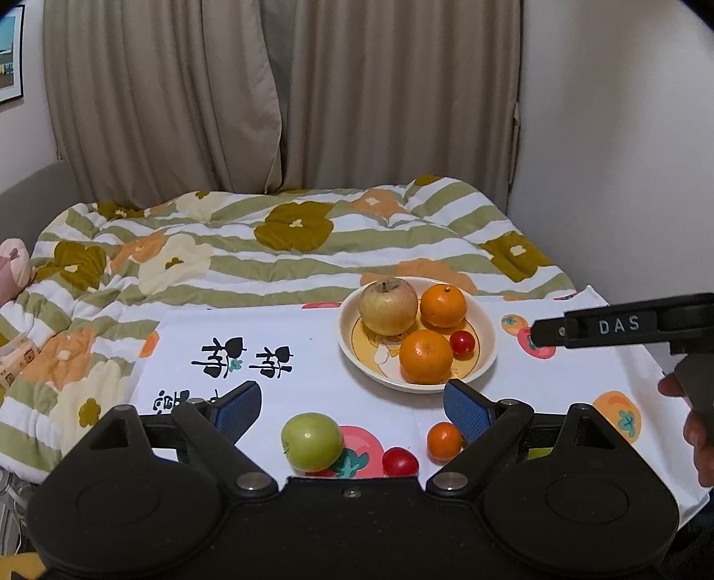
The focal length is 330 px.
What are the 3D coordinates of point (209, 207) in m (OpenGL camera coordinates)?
(-0.560, 0.402, -1.183)

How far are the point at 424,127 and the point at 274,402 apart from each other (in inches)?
52.03

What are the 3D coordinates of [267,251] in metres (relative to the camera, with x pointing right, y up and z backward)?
(-0.249, 0.172, -0.955)

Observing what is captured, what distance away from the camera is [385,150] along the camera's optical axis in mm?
1302

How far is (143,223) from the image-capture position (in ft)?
3.807

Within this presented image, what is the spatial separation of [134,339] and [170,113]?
3.217 feet

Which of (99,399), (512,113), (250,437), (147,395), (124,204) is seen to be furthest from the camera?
(124,204)

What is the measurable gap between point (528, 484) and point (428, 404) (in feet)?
0.978

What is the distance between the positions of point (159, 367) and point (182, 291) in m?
0.493

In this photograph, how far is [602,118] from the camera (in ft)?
2.302

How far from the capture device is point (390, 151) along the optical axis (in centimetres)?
131.6

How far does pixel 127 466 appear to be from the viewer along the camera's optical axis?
0.057 m

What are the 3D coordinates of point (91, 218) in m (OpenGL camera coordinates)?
(-1.058, 0.370, -1.008)

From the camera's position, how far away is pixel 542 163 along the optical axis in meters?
1.097

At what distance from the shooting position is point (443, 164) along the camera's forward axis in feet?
4.524

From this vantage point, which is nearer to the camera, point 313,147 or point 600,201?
point 600,201

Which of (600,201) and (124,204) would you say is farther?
(124,204)

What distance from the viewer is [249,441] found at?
0.306 m

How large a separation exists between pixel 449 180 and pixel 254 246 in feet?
2.447

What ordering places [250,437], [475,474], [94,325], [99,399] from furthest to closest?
[94,325]
[99,399]
[250,437]
[475,474]

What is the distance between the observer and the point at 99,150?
108.3 cm

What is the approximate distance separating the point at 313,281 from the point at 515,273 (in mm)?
557

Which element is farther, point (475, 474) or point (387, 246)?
point (387, 246)
